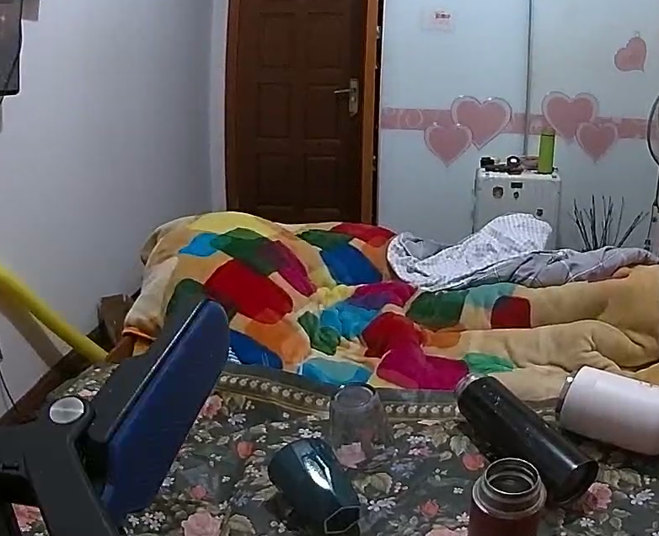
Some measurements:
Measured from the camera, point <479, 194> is 2.03 m away.
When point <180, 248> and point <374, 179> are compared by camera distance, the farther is point <374, 179>.
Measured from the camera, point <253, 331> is 0.92 m away.
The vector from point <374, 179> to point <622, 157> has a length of 1.21 m.
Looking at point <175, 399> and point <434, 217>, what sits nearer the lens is point <175, 399>.
